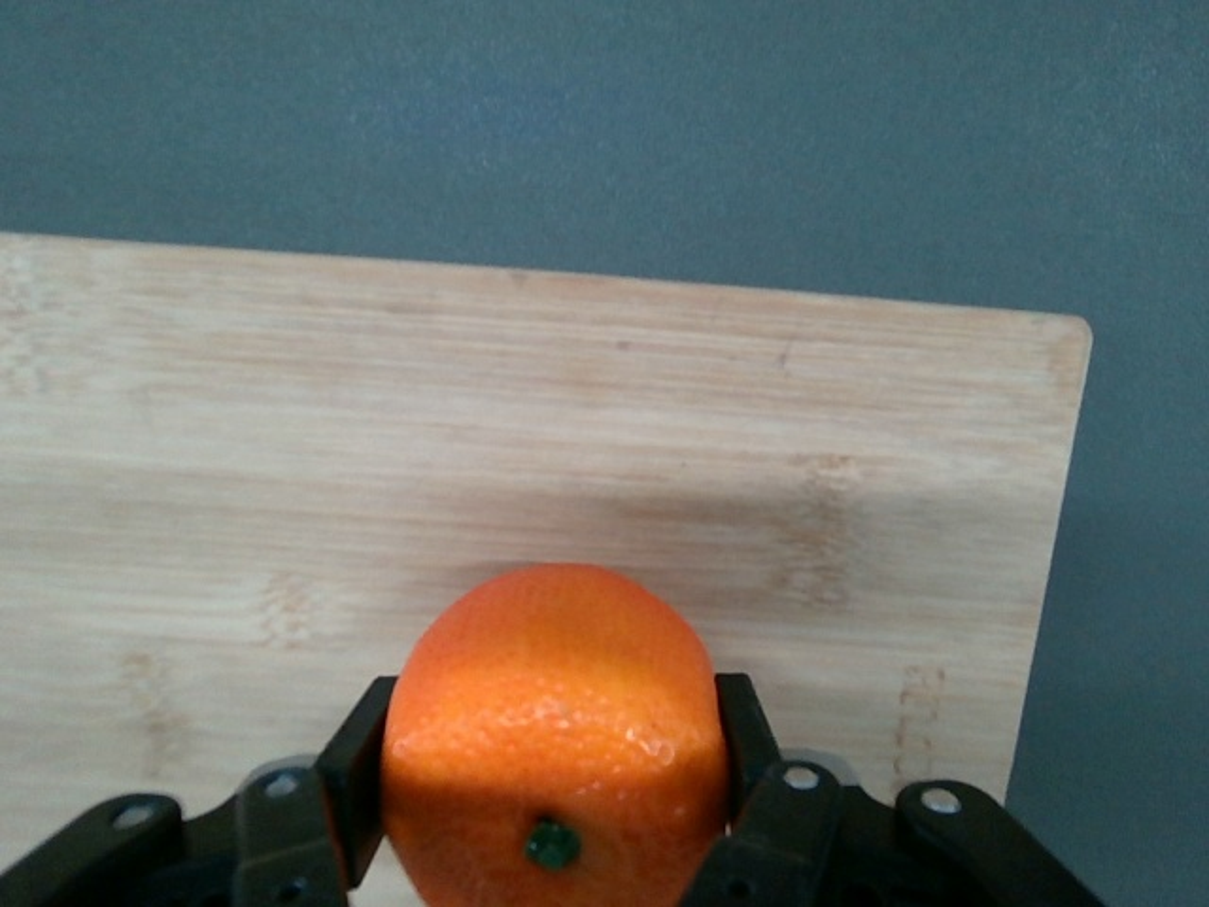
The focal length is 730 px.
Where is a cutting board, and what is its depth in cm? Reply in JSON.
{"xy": [271, 458], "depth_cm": 16.6}
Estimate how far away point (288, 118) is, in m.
0.16
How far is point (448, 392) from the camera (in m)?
0.16
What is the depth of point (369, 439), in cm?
16.5
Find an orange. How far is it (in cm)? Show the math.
Position in the image: (556, 751)
Endpoints: (386, 735), (720, 735)
Size in pixels = 720 − 386 = 334 px
True size ≈ 5.8 cm
Distance from the camera = focal length × true size / size in pixels = 730 × 5.8 / 334 = 12.7 cm
